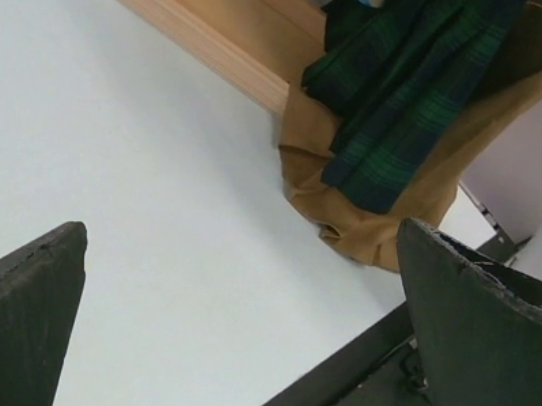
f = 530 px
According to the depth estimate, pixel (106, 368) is 19.4 inches from the camera.
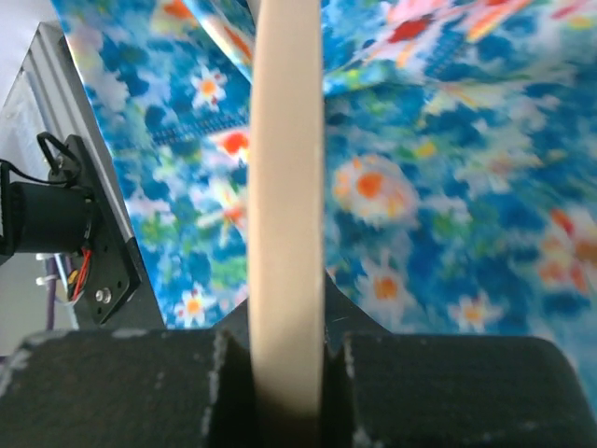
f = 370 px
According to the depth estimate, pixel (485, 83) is 6.2 inches from the camera.
